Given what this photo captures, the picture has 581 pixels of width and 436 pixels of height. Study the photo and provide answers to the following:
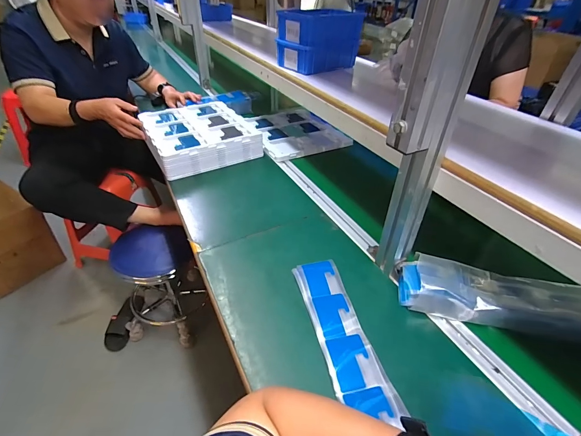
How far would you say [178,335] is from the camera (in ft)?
3.766

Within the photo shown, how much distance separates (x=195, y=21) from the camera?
118.8 cm

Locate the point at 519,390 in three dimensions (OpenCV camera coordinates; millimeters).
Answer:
(308, 232, 412)

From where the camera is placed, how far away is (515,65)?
3.221 feet

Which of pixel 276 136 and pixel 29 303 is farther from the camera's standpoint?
pixel 29 303

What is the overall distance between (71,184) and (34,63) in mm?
380

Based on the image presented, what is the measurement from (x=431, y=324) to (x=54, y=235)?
1560 millimetres

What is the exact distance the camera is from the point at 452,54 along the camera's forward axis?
1.092 feet

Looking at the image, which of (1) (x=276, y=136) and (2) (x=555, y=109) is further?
(1) (x=276, y=136)

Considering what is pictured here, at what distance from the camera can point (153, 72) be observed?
122.0 centimetres

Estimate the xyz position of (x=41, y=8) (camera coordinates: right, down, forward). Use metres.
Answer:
(-0.729, -0.616, 0.894)

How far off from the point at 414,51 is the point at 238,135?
59.2cm

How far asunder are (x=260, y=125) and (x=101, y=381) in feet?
3.532

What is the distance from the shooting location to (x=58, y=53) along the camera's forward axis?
933 millimetres

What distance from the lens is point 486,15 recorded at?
1.061 feet

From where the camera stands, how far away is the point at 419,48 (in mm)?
333

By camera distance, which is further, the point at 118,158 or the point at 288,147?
the point at 118,158

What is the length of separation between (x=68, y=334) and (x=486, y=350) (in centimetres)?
143.0

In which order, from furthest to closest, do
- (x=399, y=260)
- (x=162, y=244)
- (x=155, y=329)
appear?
1. (x=155, y=329)
2. (x=162, y=244)
3. (x=399, y=260)

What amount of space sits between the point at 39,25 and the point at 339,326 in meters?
1.176

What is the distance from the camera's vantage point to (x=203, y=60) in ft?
4.171

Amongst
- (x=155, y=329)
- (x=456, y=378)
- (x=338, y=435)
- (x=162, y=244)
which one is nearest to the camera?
(x=338, y=435)

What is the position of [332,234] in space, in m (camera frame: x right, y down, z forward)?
(0.089, 0.034, 0.646)
